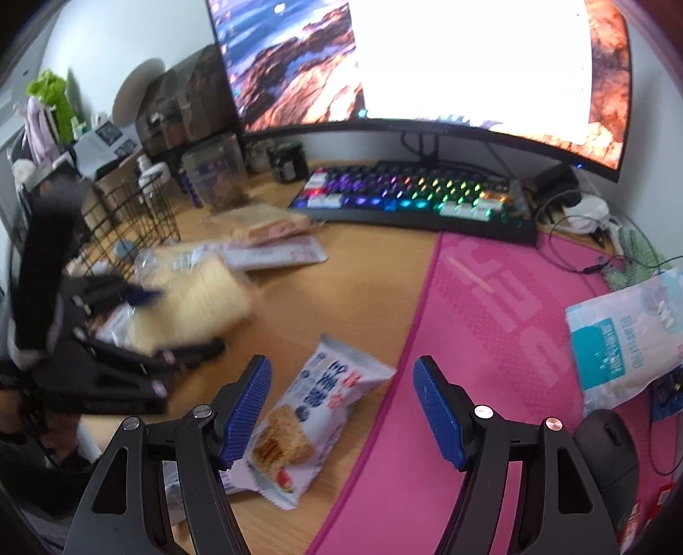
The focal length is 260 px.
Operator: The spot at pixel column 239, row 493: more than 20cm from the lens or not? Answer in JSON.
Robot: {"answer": false}
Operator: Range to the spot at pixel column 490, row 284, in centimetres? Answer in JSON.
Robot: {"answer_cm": 21.6}
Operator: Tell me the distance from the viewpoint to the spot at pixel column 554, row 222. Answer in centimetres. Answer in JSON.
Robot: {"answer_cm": 26.5}
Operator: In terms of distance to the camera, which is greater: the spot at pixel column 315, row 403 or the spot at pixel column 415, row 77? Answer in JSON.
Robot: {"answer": "spot at pixel column 415, row 77"}
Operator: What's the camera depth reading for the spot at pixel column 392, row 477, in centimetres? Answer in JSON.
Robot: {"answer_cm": 12.7}
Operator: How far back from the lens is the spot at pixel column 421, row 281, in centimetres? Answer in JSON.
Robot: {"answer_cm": 23.6}
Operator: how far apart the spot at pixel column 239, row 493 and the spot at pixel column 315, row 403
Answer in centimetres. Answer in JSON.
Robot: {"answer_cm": 9.0}
